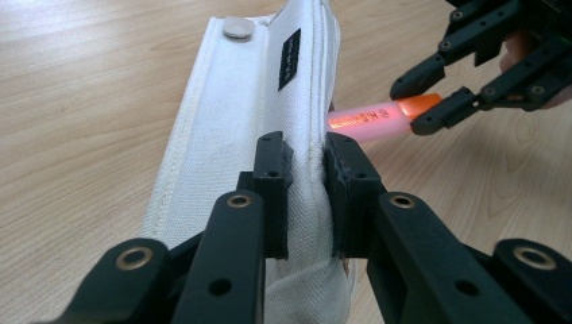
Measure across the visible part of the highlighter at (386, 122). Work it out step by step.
Physical span ≈ 2.3 cm
Edge pixels: (382, 102), (389, 134)
Apparent span = √((389 - 382)² + (134 - 102)²) = 33 px
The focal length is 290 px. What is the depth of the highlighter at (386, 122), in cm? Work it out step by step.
Depth = focal length · physical span / apparent span = 290 · 2.3 / 33 = 20.2 cm
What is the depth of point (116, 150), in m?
0.184
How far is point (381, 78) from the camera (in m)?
0.306
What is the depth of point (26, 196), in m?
0.156
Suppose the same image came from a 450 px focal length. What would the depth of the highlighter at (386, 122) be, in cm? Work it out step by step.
Depth = focal length · physical span / apparent span = 450 · 2.3 / 33 = 31.4 cm
